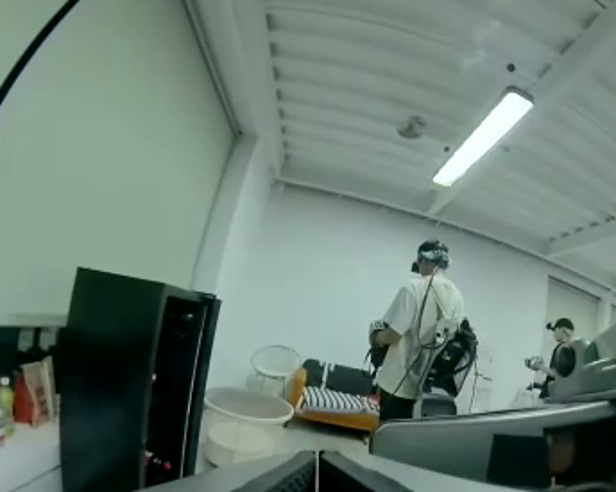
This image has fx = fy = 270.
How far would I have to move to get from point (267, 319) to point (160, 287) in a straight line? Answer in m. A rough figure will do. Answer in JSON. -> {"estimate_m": 2.4}
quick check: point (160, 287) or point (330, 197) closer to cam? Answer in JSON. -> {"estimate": "point (160, 287)"}
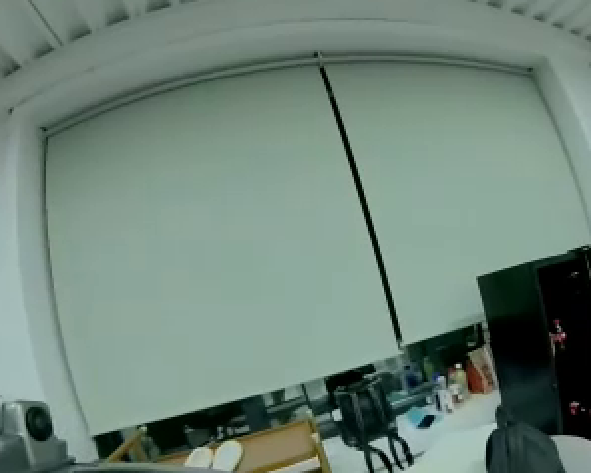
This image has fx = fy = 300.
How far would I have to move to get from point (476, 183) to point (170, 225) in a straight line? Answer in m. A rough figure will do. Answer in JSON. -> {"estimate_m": 1.8}
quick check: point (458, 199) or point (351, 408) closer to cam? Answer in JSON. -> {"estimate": "point (351, 408)"}
